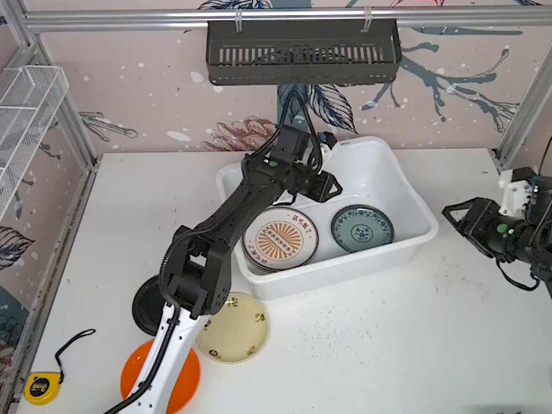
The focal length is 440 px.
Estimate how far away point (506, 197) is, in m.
0.682
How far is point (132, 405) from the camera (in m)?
0.659
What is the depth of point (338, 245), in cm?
102.7
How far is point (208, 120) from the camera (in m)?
1.197
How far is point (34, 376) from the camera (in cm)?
83.4
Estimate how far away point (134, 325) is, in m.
0.910
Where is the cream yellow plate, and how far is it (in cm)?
(236, 333), 90.0 cm
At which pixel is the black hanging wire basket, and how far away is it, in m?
(239, 51), 0.956 m
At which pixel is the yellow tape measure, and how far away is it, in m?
(41, 389), 0.821 m
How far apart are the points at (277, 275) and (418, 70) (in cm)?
62.7
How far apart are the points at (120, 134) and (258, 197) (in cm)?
64.7
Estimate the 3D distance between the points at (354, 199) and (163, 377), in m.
0.657
